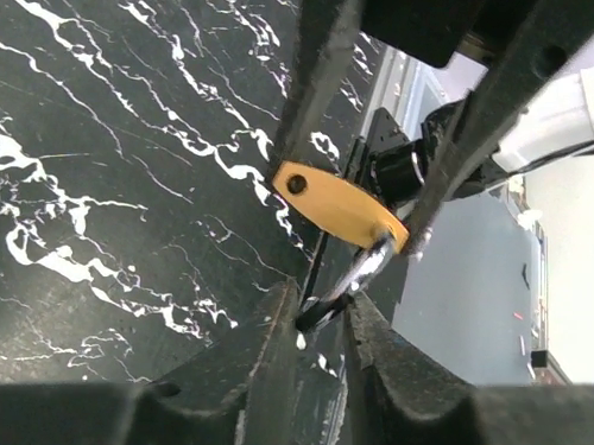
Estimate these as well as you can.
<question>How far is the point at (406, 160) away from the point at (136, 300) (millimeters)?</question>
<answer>321</answer>
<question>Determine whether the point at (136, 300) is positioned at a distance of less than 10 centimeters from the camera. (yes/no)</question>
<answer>no</answer>
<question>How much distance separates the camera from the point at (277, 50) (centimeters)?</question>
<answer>50.6</answer>
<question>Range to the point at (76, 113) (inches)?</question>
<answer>13.1</answer>
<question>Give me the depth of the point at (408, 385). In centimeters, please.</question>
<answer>7.3</answer>
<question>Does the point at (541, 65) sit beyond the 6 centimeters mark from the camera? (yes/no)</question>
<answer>yes</answer>
